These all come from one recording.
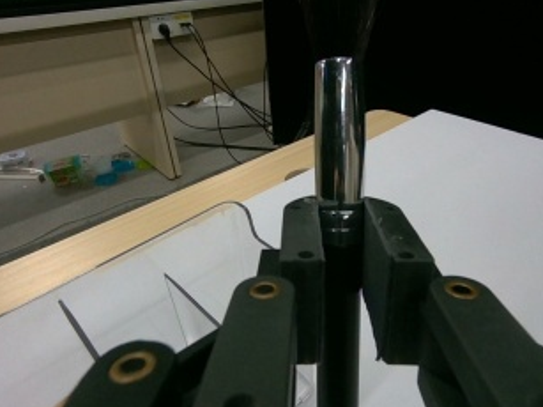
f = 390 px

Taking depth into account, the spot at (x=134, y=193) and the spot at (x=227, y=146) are 1.7 ft apart.
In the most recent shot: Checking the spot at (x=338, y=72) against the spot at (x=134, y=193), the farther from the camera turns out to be the spot at (x=134, y=193).
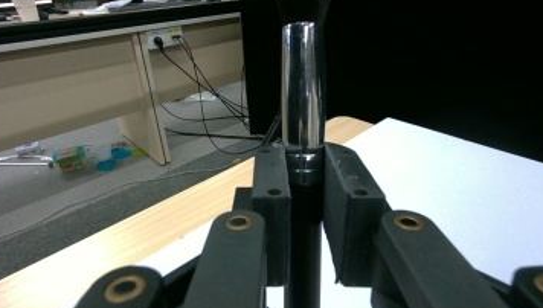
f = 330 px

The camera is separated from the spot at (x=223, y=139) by 6.6 ft.
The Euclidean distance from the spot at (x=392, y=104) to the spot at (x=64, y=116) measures 4.1 ft.
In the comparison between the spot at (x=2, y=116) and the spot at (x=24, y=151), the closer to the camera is the spot at (x=2, y=116).
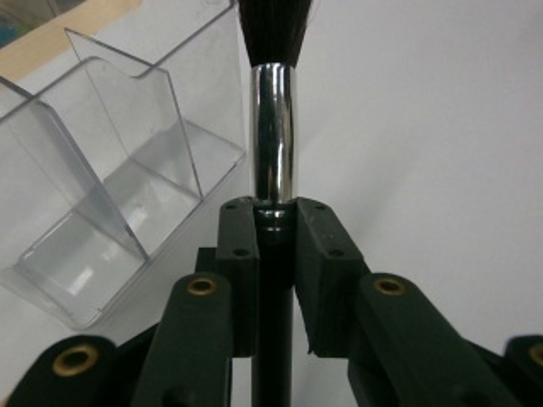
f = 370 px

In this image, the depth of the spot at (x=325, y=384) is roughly 0.5 ft.
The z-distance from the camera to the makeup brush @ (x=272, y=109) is 0.3 ft.
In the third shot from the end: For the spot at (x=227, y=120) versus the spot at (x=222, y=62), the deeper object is the spot at (x=227, y=120).
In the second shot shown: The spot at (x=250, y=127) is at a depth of 5.3 ft.
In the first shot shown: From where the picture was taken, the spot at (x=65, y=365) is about 0.5 ft away.
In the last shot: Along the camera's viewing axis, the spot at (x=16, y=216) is 0.3 ft out.
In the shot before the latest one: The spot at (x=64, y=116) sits 4.4 ft from the camera.
